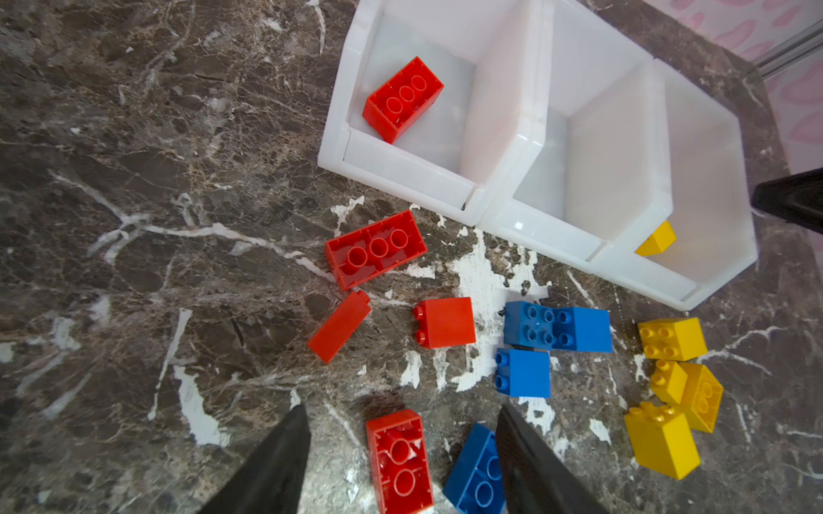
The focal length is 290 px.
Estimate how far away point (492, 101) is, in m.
0.23
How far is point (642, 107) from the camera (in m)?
0.24
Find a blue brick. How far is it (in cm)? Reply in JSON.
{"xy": [474, 476], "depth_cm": 19.3}
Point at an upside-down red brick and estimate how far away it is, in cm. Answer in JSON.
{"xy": [400, 458], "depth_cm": 17.4}
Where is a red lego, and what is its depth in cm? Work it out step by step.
Pixel: (402, 100)
Edge pixels: (373, 128), (431, 70)
Size in the image = √((431 − 373)² + (128 − 70)²) = 82 px
True size ≈ 6.9 cm
Depth = focal length × true size / size in the image = 290 × 6.9 / 82 = 24.4 cm
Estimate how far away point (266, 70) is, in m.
0.22
